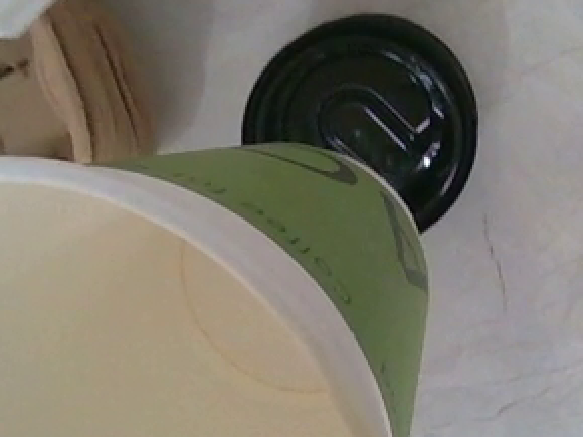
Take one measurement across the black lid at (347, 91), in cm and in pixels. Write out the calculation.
Real span ≈ 8.7 cm
Endpoints: (275, 56), (475, 154)
Span in the image = √((475 - 275)² + (154 - 56)²) = 223 px
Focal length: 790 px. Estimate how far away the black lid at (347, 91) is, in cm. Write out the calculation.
Distance = focal length · real span / span in the image = 790 · 8.7 / 223 = 30.8 cm
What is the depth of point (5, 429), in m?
0.134
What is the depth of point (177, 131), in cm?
38.6
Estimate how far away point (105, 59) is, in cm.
32.0
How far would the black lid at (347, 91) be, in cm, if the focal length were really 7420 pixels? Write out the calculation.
Distance = focal length · real span / span in the image = 7420 · 8.7 / 223 = 289.5 cm
